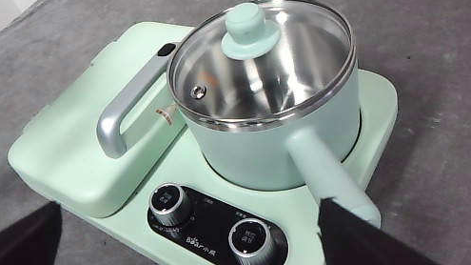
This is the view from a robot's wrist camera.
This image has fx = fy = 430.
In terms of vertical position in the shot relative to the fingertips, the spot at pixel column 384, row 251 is further down.
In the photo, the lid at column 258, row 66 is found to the right of the gripper.
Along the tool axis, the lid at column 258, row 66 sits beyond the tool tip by 0.231m.
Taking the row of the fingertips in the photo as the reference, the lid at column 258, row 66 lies above it.
